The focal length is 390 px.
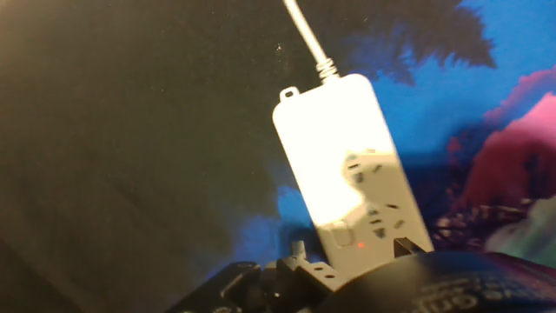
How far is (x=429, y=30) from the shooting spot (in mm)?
288

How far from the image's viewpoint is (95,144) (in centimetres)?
32.1

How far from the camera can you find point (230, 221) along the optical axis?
1.037ft

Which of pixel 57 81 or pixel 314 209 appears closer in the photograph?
pixel 314 209

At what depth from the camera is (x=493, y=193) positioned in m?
0.295

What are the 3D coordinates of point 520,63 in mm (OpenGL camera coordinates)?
(171, 68, -284)

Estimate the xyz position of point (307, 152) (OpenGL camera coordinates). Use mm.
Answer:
(17, 4, -276)

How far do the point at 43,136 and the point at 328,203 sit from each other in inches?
9.43

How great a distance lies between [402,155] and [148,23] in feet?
0.723

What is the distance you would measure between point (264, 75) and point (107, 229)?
181 millimetres

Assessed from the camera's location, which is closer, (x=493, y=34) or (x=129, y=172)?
(x=493, y=34)

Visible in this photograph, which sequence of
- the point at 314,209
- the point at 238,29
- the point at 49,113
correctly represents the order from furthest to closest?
the point at 49,113
the point at 238,29
the point at 314,209

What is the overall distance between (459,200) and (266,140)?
0.503 feet

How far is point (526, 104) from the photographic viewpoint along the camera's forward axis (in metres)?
0.286

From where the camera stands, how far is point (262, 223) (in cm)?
31.4

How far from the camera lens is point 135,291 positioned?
33.0 centimetres

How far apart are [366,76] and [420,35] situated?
0.158 ft

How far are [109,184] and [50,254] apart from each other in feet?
0.266

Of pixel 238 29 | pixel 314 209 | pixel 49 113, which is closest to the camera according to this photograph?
pixel 314 209

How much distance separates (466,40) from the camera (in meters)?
0.286

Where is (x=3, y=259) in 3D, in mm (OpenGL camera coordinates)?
(-242, -87, -338)

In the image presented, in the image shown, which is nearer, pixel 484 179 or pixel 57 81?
pixel 484 179

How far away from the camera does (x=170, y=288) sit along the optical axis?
32.7cm
